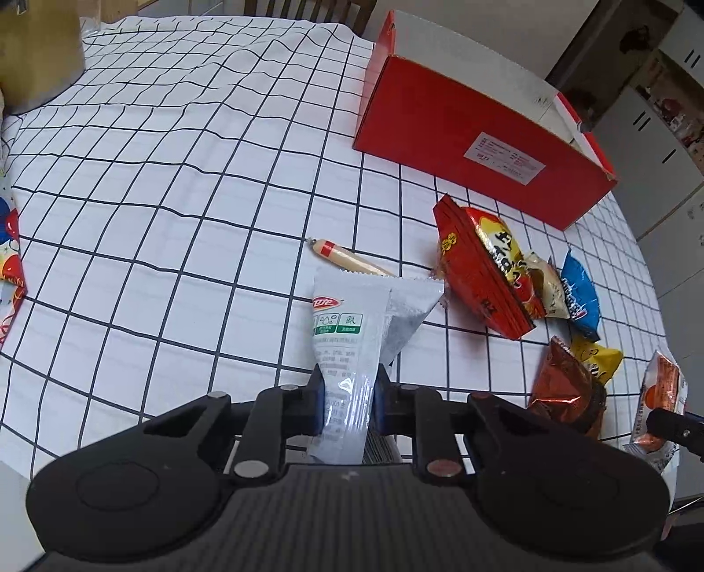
As the crow flies, the yellow packet at x=596, y=361 to the white-and-silver packet at x=352, y=326 is 24.1 centimetres.
Relative to the camera, the white-and-silver packet at x=352, y=326 sits at a depth of 14.3 centimetres.
Of point x=351, y=264 and point x=261, y=431, the one sitting further away is point x=351, y=264.
Point x=610, y=329 and the yellow packet at x=596, y=361 differ in depth, and the closer of them is the yellow packet at x=596, y=361.
In the real scene, point x=539, y=407 and point x=102, y=323 are separated by 29.5 centimetres, point to point.
The photo places point x=539, y=407 at a depth of 18.6 centimetres.
